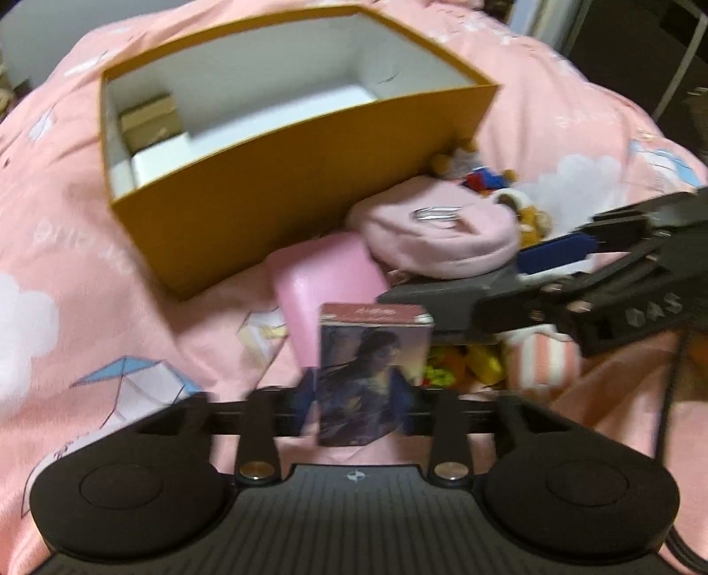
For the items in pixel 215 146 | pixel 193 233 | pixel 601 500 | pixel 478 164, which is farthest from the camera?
pixel 215 146

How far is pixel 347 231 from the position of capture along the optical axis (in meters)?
0.251

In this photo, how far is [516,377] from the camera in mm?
186

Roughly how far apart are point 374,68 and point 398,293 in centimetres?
29.4

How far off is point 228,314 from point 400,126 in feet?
0.559

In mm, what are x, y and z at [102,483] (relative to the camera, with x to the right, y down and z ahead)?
(-51, 38, 43)

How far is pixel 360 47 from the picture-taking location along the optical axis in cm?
31.7

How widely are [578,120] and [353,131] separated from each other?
25.6 cm

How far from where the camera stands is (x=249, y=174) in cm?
16.1

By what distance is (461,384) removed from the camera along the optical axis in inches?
8.65

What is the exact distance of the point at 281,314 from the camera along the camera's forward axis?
0.219 meters

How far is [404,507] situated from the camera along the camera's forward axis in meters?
0.052

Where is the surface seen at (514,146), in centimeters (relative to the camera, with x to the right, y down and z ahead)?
(15.6, -14.5, 27.2)

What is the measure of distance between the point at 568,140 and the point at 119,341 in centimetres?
39.6

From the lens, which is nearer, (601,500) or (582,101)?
(601,500)

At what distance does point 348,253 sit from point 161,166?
18.5 centimetres

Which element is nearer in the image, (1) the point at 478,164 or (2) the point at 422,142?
(2) the point at 422,142

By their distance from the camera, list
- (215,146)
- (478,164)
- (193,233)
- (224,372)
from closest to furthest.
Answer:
(193,233), (224,372), (478,164), (215,146)

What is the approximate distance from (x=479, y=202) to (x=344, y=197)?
0.315 ft

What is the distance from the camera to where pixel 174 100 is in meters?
0.257

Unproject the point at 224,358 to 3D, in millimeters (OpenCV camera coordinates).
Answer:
(-82, 40, 194)

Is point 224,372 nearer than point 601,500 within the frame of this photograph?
No

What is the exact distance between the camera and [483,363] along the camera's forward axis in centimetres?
21.7
